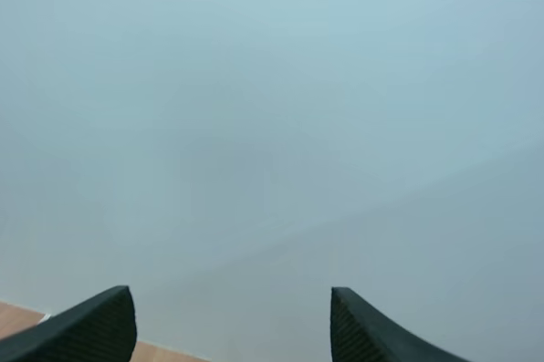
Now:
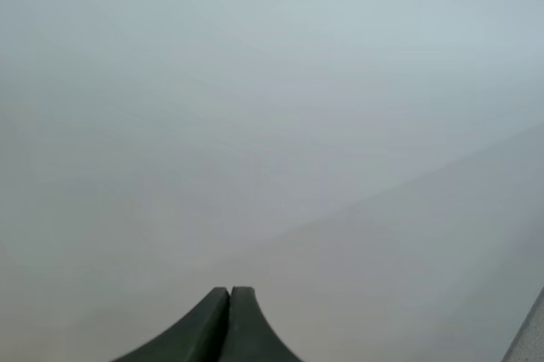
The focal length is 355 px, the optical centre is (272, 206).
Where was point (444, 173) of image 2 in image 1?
out of view
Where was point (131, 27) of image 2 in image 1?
out of view
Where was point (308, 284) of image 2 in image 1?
[440, 258]
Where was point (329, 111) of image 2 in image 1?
[502, 13]
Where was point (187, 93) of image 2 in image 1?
[290, 9]
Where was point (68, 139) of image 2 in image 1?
[152, 84]
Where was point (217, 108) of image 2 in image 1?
[330, 26]
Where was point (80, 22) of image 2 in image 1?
out of view
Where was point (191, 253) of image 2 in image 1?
[294, 216]
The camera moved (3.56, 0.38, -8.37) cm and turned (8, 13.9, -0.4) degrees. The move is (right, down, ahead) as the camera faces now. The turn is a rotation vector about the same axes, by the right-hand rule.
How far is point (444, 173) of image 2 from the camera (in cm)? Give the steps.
In image 1: out of view, so can't triangulate
Depth by eye ≈ 41.1 cm
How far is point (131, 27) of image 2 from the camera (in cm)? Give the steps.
In image 1: out of view, so can't triangulate
Depth by eye ≈ 35.0 cm
